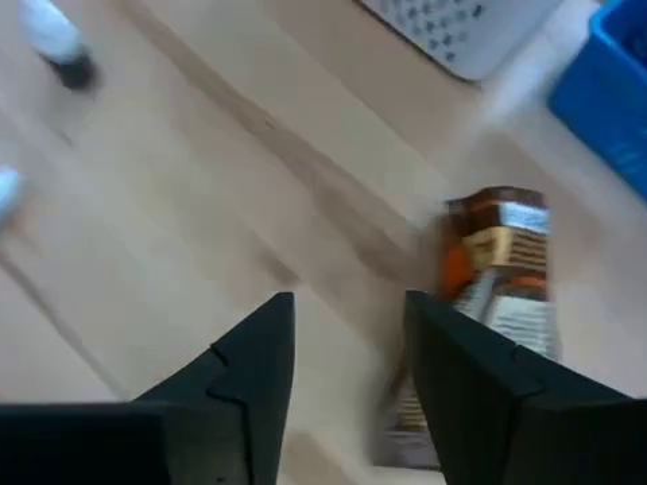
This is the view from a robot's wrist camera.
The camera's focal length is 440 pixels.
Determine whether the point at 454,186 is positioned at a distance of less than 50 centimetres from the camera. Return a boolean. True
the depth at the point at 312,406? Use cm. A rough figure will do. 19 centimetres
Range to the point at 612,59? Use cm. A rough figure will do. 19 centimetres
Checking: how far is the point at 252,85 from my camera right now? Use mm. 220 millimetres
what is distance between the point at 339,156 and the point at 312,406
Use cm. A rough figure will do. 12 centimetres
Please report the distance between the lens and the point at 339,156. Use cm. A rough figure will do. 22 centimetres
